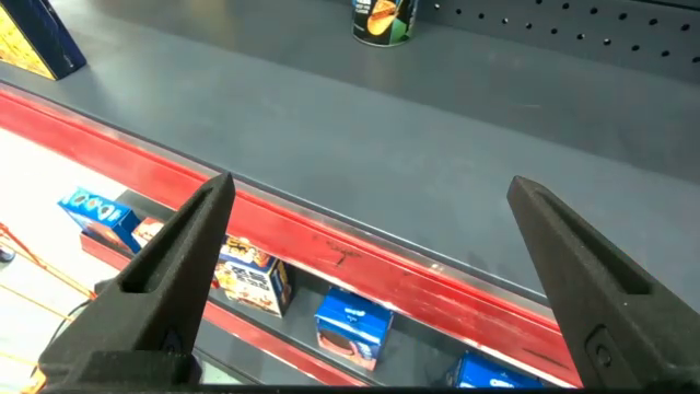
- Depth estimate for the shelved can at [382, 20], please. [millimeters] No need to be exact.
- about 373 millimeters
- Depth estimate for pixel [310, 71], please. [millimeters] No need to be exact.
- about 362 millimeters
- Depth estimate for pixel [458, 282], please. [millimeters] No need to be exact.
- about 241 millimeters
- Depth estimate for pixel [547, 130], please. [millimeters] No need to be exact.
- about 328 millimeters
